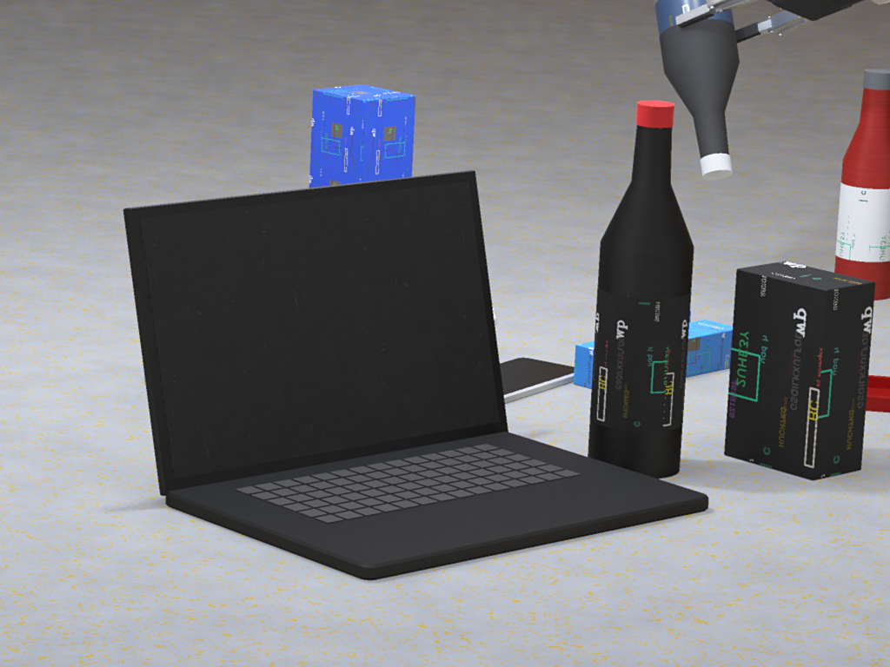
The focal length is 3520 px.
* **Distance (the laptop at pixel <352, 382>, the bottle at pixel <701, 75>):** 0.79 metres
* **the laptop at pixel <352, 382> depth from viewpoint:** 2.82 metres
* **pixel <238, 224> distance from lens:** 2.75 metres
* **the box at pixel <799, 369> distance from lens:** 2.86 metres
